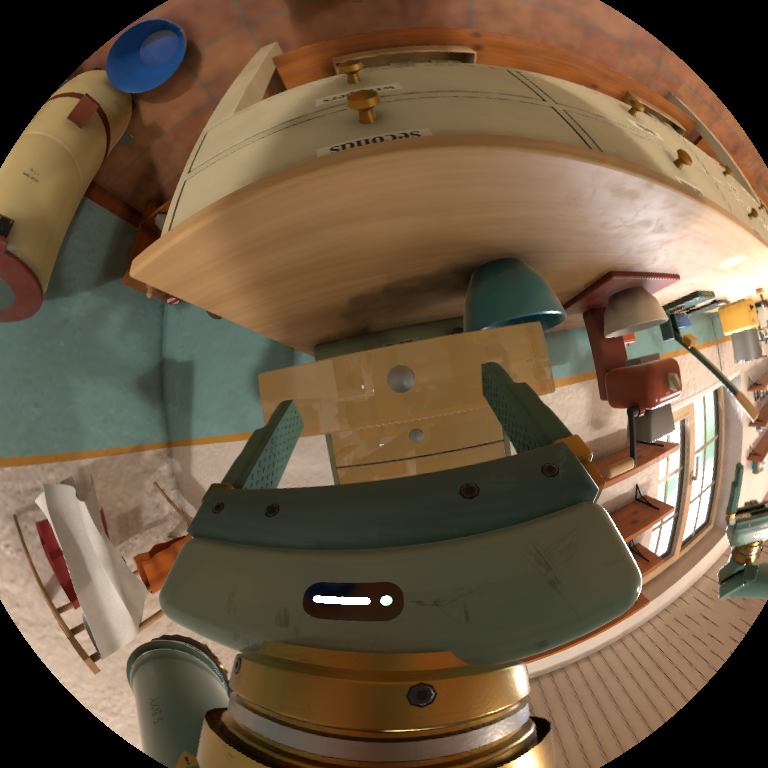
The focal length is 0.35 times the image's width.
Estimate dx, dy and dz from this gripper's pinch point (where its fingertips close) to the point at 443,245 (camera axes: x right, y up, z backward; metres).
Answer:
(0.049, 0.127, -0.051)

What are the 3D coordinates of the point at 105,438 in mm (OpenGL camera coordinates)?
(-930, -182, -520)

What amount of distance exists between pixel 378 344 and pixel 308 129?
0.327 meters

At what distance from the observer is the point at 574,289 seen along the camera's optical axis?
331 mm

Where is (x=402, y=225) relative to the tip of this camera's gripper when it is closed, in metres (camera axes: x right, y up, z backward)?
(0.012, 0.123, -0.018)

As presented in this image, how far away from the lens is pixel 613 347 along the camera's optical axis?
0.387m

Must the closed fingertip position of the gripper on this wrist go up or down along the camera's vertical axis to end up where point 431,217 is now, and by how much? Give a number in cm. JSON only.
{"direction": "up", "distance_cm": 12.7}

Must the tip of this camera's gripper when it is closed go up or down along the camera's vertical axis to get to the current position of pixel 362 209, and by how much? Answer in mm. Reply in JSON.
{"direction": "up", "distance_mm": 121}

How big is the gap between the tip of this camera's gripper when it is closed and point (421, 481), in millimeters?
93

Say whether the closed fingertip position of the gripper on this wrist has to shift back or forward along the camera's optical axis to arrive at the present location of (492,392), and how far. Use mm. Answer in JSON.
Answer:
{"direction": "back", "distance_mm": 24}

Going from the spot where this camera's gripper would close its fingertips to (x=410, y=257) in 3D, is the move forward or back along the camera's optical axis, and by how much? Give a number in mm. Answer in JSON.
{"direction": "forward", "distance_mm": 67}

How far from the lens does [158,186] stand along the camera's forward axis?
1.882ft

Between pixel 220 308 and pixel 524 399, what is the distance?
0.279 metres

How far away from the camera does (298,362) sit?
76.1 cm

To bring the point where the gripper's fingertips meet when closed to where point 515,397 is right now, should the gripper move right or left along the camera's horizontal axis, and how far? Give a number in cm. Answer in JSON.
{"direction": "right", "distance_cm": 5.5}

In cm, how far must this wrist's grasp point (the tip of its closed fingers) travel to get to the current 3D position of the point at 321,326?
24.7

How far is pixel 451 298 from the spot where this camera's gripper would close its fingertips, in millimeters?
237

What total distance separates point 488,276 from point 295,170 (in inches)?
7.69

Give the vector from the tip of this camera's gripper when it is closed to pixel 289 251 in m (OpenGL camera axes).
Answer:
(-0.074, 0.108, -0.024)

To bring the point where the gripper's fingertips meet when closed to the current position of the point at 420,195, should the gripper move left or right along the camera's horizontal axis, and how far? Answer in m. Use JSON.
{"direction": "right", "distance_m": 0.021}
